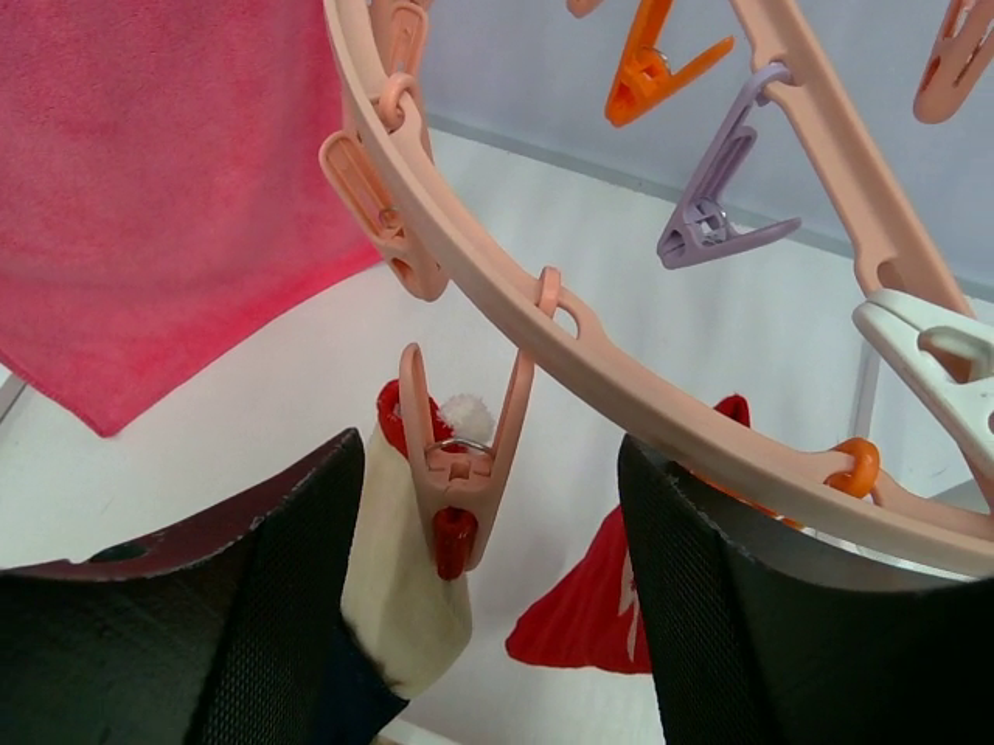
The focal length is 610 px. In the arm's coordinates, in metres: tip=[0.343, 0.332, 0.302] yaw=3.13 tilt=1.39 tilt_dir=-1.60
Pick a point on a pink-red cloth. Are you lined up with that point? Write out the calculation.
Pink-red cloth: pixel (171, 210)
Going straight down, the gripper lands at: (467, 611)
Gap right in the picture ≈ -0.186 m
Gap up in the picture ≈ 0.205 m
Picture right, in the arm's axes = (cos(yaw), sin(yaw)) = (cos(3.13), sin(3.13)) = (-1.000, 0.012)
Picture up, in the arm's axes = (-sin(yaw), cos(yaw)) = (-0.012, -1.000)
Move = gap right * picture right + gap up * picture up = -0.186 * (-1.000, 0.012) + 0.205 * (-0.012, -1.000) = (0.184, -0.207) m
Goal = tip + move = (0.343, 0.332) + (0.184, -0.207) = (0.527, 0.125) m
Distance to move = sqrt(0.184^2 + (-0.207)^2) = 0.277 m
Lined up (within 0.02 m)? 0.277 >= 0.02, so no
